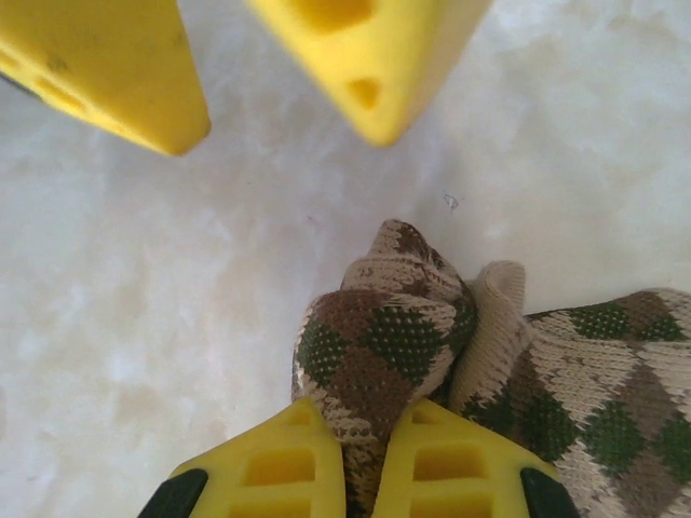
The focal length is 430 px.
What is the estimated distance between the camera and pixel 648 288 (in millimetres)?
115

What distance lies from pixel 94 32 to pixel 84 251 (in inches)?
3.36

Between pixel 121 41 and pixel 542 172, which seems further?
pixel 542 172

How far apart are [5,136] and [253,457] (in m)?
0.191

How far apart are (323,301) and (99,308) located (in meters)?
0.095

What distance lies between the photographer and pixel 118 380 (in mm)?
131

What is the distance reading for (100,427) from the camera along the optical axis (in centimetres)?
12.7

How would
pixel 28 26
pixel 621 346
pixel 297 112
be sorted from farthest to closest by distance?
pixel 297 112
pixel 621 346
pixel 28 26

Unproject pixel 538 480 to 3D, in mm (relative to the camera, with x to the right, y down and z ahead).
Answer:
(28, 31, 61)

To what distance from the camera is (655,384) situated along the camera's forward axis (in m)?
0.096

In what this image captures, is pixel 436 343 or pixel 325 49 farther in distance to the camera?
pixel 436 343

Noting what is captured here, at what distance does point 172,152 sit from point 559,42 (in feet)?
0.456

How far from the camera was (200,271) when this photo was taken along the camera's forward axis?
141 millimetres

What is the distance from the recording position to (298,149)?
0.152m

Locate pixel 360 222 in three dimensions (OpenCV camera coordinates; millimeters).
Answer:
(5, -13, 138)

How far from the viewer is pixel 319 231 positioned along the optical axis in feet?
0.457

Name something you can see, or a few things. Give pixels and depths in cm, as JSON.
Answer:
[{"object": "argyle sock", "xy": [380, 343], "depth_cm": 7.9}, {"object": "pale table", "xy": [131, 325], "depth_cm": 13.7}]

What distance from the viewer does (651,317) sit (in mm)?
106
